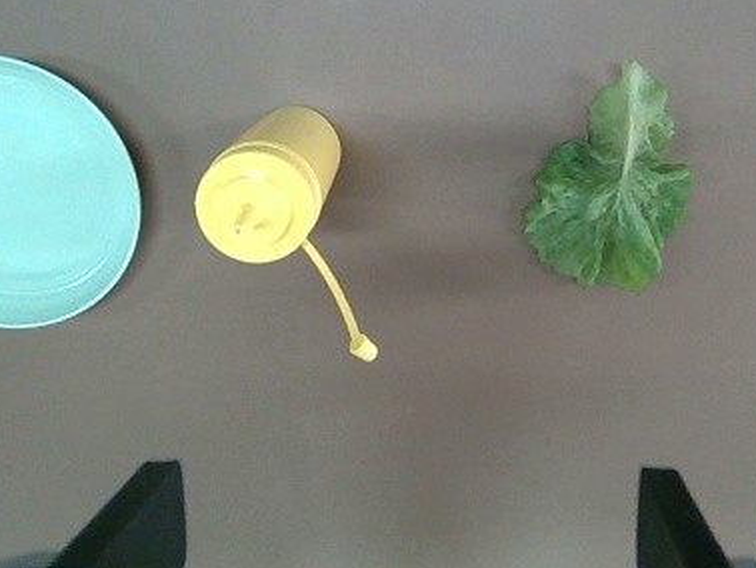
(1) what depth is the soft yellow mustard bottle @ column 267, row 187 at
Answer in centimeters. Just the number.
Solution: 39.8
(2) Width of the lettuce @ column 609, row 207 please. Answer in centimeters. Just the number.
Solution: 10.8
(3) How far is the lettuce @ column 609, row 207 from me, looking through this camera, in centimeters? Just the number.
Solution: 57.1
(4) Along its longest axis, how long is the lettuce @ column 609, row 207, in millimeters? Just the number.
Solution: 159
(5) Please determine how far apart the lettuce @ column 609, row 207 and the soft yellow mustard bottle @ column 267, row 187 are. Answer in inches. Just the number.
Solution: 10.6
